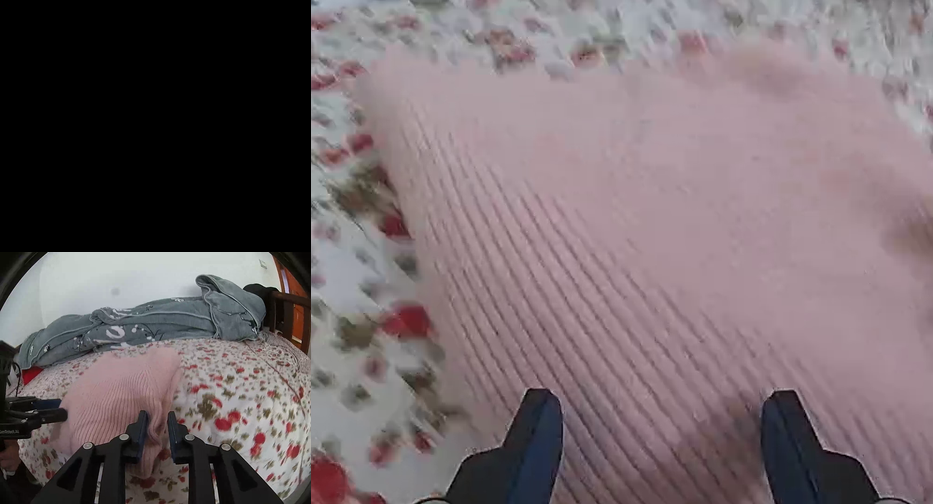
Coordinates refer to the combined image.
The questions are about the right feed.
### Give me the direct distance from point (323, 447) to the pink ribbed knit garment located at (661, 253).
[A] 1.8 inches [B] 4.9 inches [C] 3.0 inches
[B]

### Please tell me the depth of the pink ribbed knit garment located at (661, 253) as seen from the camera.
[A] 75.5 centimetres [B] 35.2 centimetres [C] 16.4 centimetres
[C]

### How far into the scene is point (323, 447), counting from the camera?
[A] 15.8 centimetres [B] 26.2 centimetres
[A]

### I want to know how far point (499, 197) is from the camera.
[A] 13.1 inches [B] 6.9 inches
[B]

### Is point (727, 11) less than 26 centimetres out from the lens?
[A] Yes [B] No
[B]

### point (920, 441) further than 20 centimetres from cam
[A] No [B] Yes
[A]

